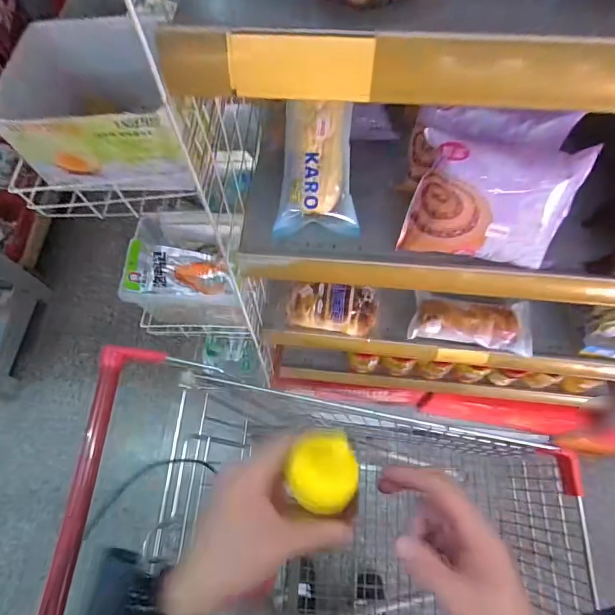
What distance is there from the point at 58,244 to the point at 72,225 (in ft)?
0.316

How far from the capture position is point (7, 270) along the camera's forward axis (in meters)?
1.426

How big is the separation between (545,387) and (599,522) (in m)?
0.594

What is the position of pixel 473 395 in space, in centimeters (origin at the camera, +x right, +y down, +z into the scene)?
(43.5, 23.1, 108.1)

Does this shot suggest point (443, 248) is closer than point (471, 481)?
Yes

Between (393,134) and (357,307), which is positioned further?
(357,307)

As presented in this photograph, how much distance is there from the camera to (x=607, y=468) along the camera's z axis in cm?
116.4

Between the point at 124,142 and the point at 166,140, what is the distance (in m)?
0.039

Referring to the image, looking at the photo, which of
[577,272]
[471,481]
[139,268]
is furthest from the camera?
[471,481]

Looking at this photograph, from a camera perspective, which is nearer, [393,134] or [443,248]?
[443,248]

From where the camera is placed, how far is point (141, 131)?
0.350 metres

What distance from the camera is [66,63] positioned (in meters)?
0.400

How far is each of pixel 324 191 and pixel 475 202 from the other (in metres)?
0.180

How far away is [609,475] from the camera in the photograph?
1.159 m

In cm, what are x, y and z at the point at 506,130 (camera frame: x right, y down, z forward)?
(22.0, -19.6, 45.8)

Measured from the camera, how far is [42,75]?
38.9 cm

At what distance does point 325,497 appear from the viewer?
0.305 meters

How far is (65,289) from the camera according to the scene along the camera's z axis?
1584 millimetres

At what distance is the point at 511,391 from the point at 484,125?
75.8 centimetres

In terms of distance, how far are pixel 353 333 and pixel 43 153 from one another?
1.718 feet

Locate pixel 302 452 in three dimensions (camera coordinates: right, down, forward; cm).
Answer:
(-0.4, 11.2, 31.7)

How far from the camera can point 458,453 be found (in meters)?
0.967

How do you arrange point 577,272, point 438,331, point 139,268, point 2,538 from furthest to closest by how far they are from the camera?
point 2,538
point 438,331
point 139,268
point 577,272
